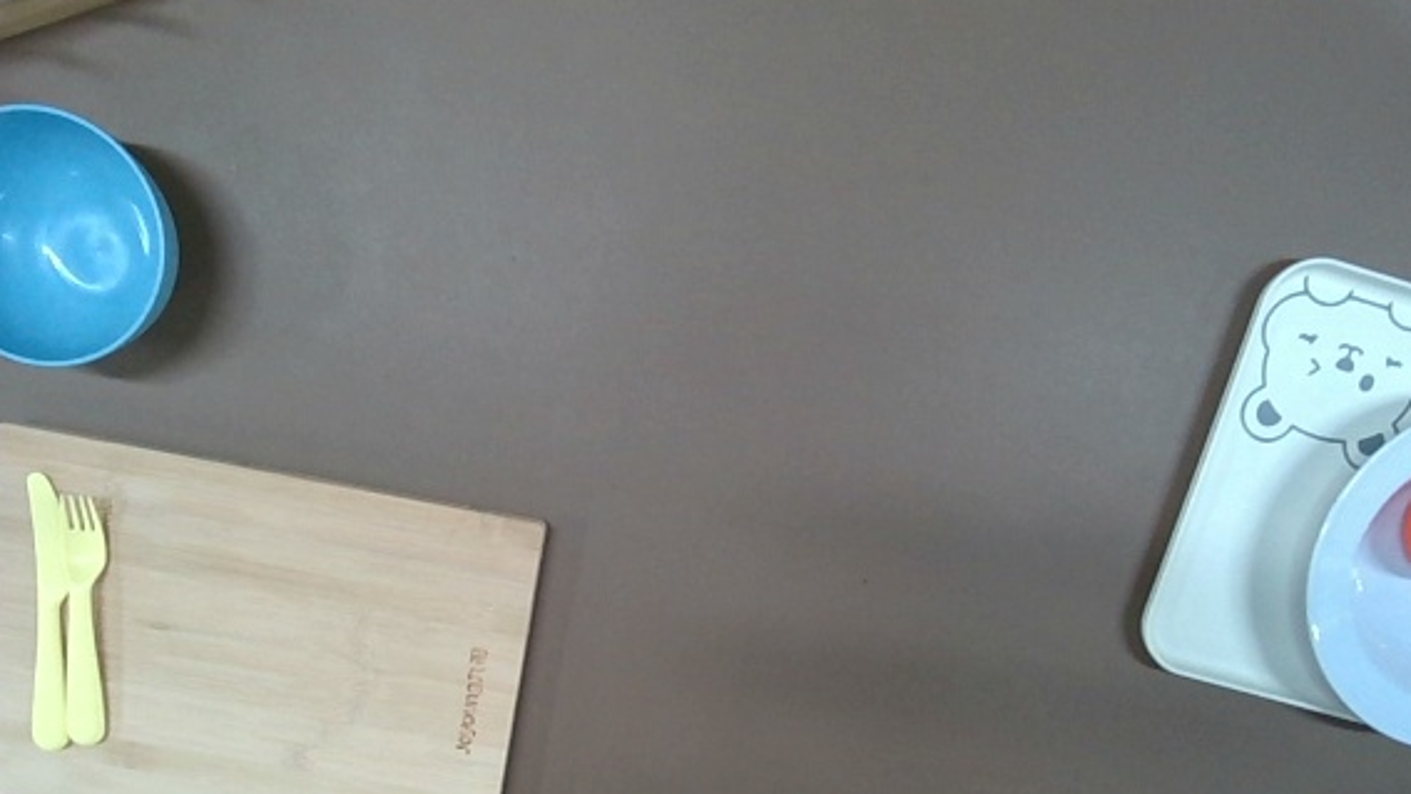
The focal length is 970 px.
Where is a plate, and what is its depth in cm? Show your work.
Pixel: (1387, 623)
Opposite edges: (1387, 444), (1387, 733)
Size in the image = 733 - 444 = 289 px
True size ≈ 18.6 cm
Depth = focal length × true size / size in the image = 970 × 18.6 / 289 = 62.4 cm
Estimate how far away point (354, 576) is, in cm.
59.0
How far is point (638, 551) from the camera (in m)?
0.603
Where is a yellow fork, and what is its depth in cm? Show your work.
Pixel: (83, 523)
Opposite edges: (84, 496), (87, 745)
Size in the image = √((87 - 84)² + (745 - 496)²) = 249 px
True size ≈ 15.7 cm
Depth = focal length × true size / size in the image = 970 × 15.7 / 249 = 61.2 cm
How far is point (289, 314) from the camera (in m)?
0.575
